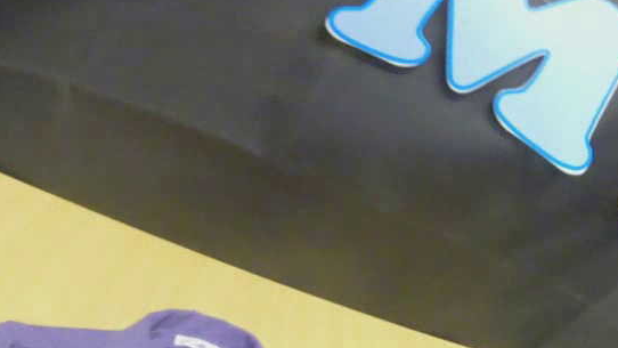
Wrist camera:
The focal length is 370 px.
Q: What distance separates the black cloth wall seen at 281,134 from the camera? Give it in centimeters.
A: 46 cm.
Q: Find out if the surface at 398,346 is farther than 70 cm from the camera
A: No.
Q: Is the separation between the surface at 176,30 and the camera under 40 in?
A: Yes.
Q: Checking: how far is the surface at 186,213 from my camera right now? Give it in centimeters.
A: 51 cm.
